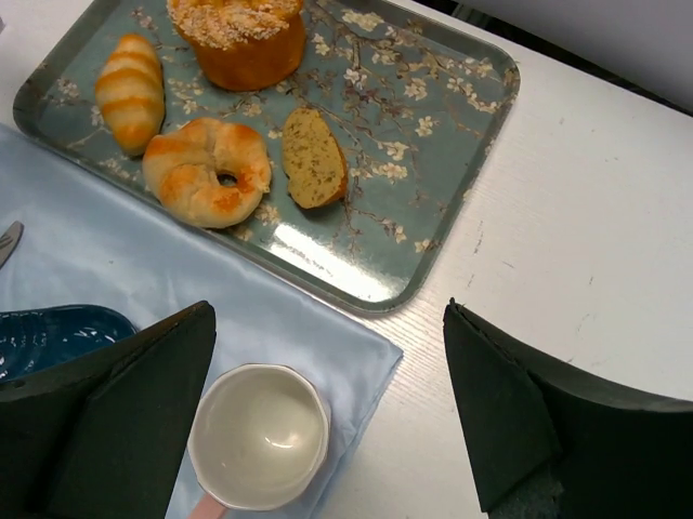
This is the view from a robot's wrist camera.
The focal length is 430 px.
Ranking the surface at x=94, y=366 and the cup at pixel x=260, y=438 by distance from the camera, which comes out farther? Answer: the cup at pixel x=260, y=438
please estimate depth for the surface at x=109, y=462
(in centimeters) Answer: 8.0 cm
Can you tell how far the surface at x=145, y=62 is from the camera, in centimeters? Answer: 41.2 cm
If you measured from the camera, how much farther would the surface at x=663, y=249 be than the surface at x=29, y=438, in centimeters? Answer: 32.9 cm
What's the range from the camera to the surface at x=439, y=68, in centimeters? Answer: 43.7 cm
